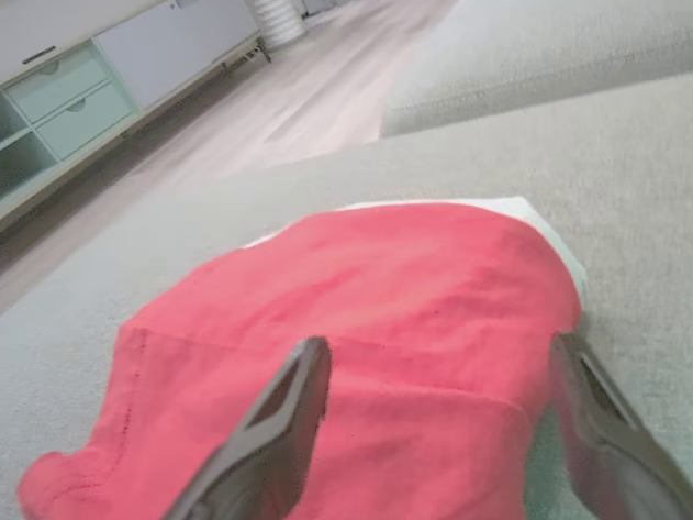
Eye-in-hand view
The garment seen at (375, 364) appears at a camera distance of 5.4 inches.
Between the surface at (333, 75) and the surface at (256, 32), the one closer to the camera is the surface at (333, 75).
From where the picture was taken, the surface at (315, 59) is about 111.1 inches away.
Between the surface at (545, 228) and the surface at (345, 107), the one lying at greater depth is the surface at (345, 107).
